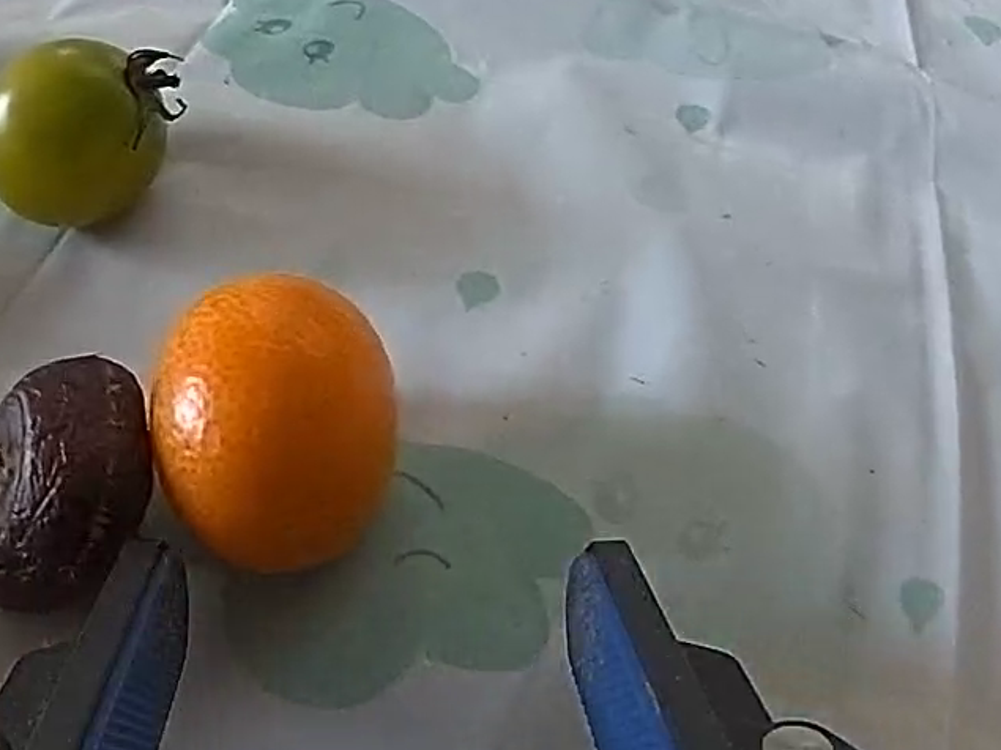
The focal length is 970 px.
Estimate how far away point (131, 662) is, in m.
0.095
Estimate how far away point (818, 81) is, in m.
0.204
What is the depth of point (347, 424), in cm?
12.2
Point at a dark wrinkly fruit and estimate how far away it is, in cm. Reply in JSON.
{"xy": [52, 486], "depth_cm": 12.0}
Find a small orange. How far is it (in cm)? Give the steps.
Position in the image: (271, 378)
Edge pixels: (272, 274), (272, 572)
Size in pixels = 572 - 274 = 298 px
Real size ~ 4.0 cm
Depth = focal length * real size / size in pixels = 970 * 4.0 / 298 = 13.0 cm
